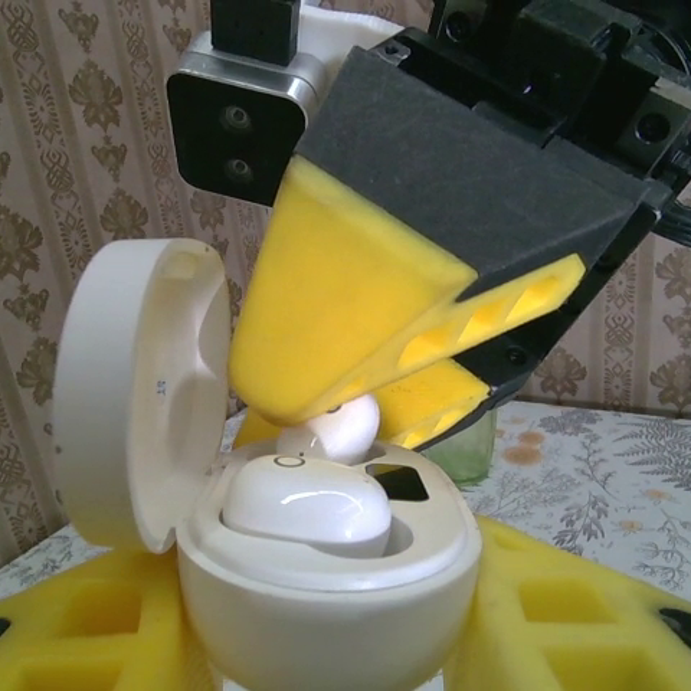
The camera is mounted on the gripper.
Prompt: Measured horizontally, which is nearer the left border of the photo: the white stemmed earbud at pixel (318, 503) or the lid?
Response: the lid

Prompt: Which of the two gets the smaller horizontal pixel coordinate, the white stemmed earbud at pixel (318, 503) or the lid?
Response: the lid

